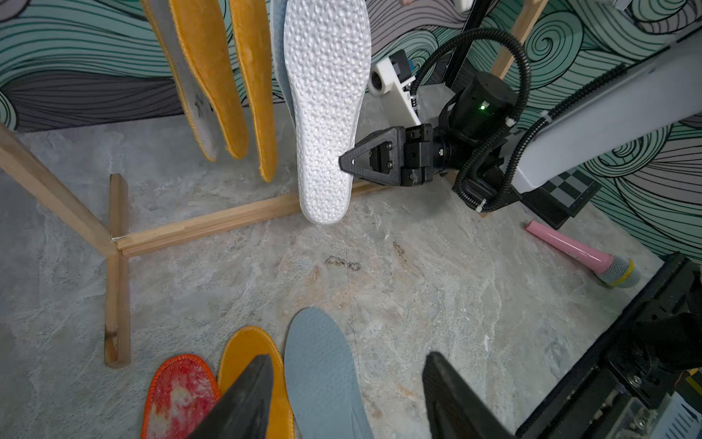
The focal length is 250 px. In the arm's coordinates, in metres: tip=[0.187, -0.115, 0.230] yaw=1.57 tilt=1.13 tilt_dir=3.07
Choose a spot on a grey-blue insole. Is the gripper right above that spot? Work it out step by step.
Grey-blue insole: at (320, 369)
Going straight down, the gripper lands at: (314, 403)
Gap right in the image ≈ 0.005 m
Gap up in the image ≈ 0.031 m
Image right, in the arm's axes = (cos(yaw), sin(yaw)) = (cos(1.57), sin(1.57)) = (0.001, 1.000)
Image up, in the arm's axes = (-sin(yaw), cos(yaw)) = (-1.000, 0.001)
Move = gap right * image right + gap up * image up = 0.005 * (0.001, 1.000) + 0.031 * (-1.000, 0.001) = (-0.031, 0.005) m
Target = tip + move = (0.187, -0.115) + (-0.031, 0.005) = (0.156, -0.110) m
Length of the move = sqrt((-0.031)^2 + 0.005^2) = 0.031 m
Lined up (within 0.02 m)? 0.031 >= 0.02, so no
